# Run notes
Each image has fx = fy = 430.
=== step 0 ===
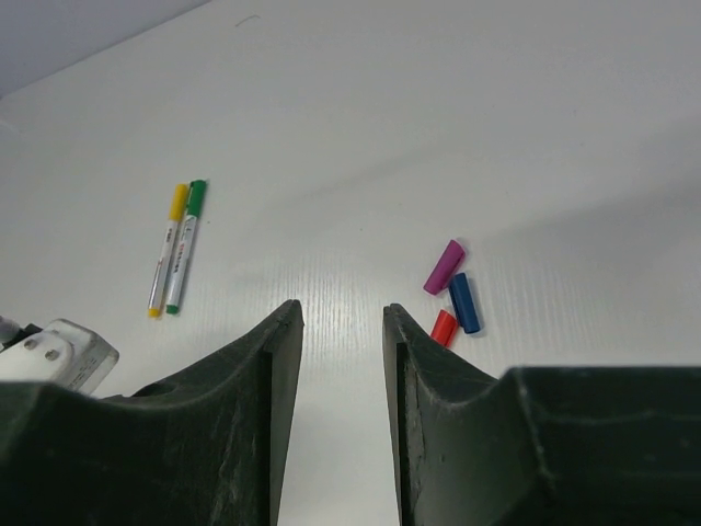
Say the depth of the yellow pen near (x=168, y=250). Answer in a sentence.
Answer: The estimated depth of the yellow pen near (x=168, y=250) from the camera is 43.0 cm.
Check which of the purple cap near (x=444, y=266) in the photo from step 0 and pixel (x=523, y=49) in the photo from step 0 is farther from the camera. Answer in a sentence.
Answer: Of the purple cap near (x=444, y=266) in the photo from step 0 and pixel (x=523, y=49) in the photo from step 0, the more remote from the camera is pixel (x=523, y=49) in the photo from step 0.
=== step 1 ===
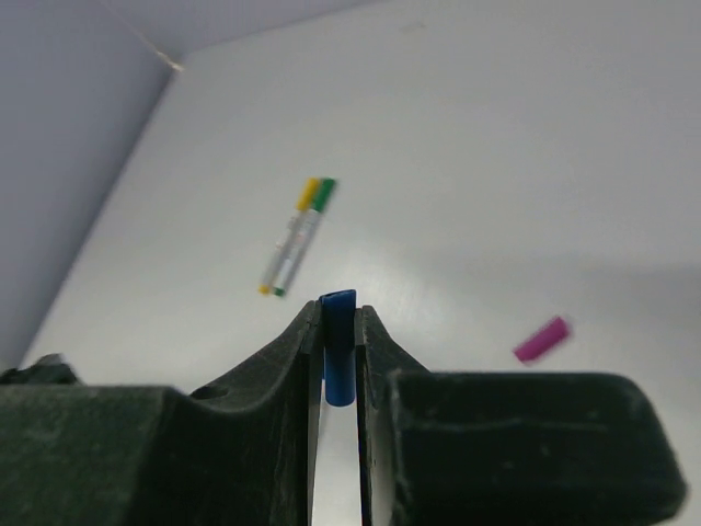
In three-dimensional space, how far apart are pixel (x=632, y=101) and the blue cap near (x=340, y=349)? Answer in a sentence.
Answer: Between pixel (x=632, y=101) and the blue cap near (x=340, y=349), the distance is 35.0 cm.
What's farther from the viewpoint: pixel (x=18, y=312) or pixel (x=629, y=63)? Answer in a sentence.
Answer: Comparing pixel (x=629, y=63) and pixel (x=18, y=312), the more distant object is pixel (x=18, y=312).
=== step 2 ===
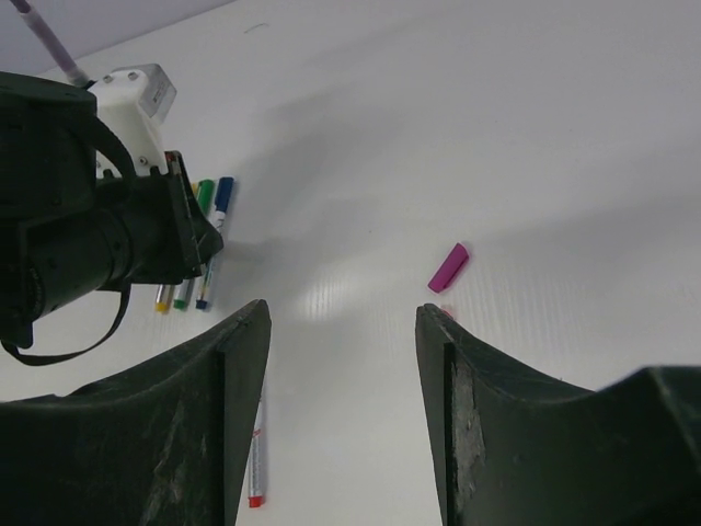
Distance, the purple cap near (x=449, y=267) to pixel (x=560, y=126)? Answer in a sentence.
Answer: The distance from the purple cap near (x=449, y=267) to pixel (x=560, y=126) is 15.4 cm.
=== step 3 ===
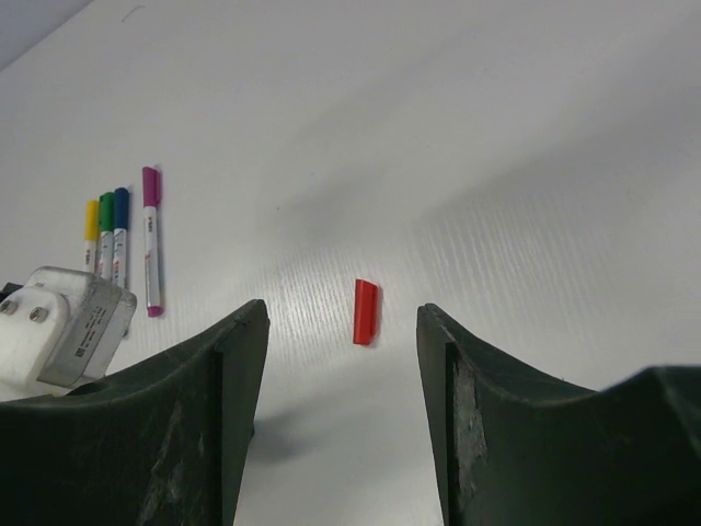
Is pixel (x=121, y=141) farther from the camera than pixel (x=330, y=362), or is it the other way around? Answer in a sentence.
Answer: Between pixel (x=121, y=141) and pixel (x=330, y=362), the more distant from the lens is pixel (x=121, y=141).
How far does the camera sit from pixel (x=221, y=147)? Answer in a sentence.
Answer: In camera coordinates, pixel (x=221, y=147) has a depth of 37.2 cm.
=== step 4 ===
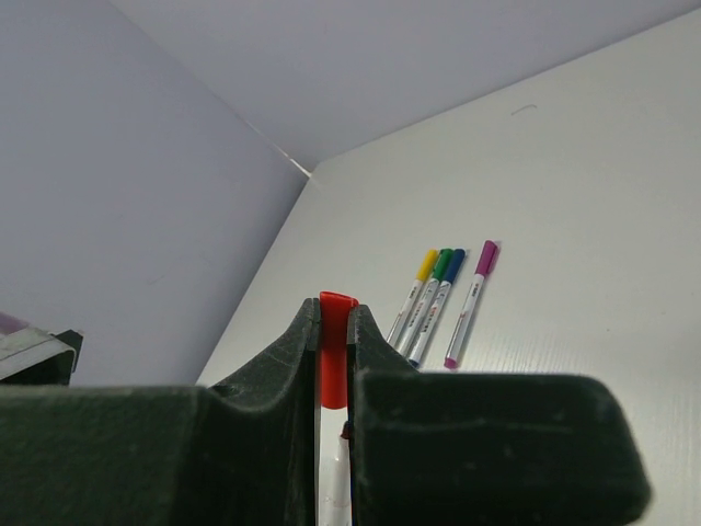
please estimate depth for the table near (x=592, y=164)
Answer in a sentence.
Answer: The estimated depth of the table near (x=592, y=164) from the camera is 42.6 cm.
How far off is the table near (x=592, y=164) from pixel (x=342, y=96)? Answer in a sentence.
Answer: From pixel (x=342, y=96) to the table near (x=592, y=164) it is 45.8 cm.
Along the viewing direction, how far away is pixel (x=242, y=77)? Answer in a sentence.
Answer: Along the camera's viewing axis, pixel (x=242, y=77) is 80.5 cm out.
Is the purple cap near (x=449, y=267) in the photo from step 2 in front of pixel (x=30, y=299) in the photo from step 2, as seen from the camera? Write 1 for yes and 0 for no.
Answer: 0
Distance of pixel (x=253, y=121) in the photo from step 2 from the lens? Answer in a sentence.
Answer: The depth of pixel (x=253, y=121) in the photo from step 2 is 47.8 cm.
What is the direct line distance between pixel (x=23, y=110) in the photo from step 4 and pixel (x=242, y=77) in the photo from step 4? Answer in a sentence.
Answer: The vector from pixel (x=23, y=110) in the photo from step 4 to pixel (x=242, y=77) in the photo from step 4 has a length of 35.2 cm.
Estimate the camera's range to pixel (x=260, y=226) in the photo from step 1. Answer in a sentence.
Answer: The estimated depth of pixel (x=260, y=226) in the photo from step 1 from the camera is 50.7 cm.
